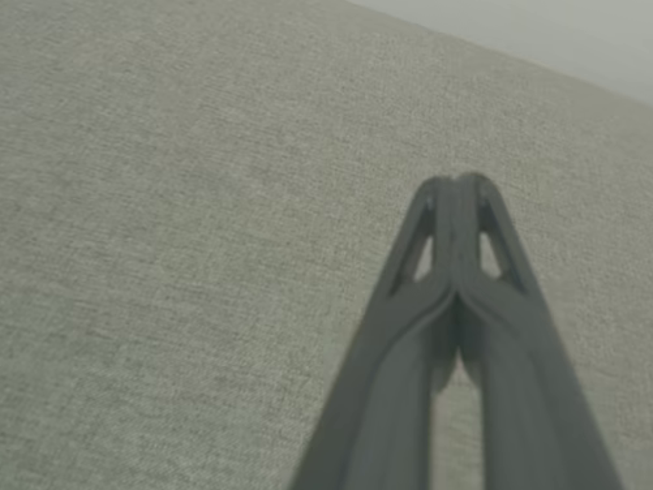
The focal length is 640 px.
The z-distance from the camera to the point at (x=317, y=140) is 30.3 centimetres.
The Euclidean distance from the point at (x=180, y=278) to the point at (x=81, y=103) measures 10.3 centimetres.
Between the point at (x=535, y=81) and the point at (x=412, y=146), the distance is 15.2 centimetres.
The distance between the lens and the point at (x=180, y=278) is 23.7 centimetres.
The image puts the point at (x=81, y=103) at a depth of 29.0 centimetres.
